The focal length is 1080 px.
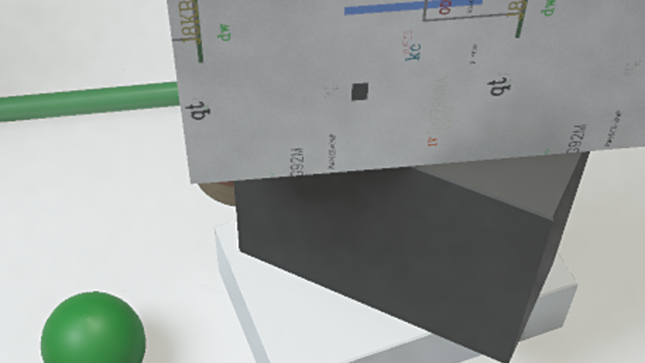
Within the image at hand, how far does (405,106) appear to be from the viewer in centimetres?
33.3

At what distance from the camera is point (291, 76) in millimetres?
317

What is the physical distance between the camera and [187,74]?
0.311m

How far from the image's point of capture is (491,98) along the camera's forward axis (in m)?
0.335

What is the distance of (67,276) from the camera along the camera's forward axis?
48.4 cm

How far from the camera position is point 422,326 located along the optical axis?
1.402ft

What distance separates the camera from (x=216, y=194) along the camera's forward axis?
50.7 centimetres

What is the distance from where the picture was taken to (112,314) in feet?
1.396
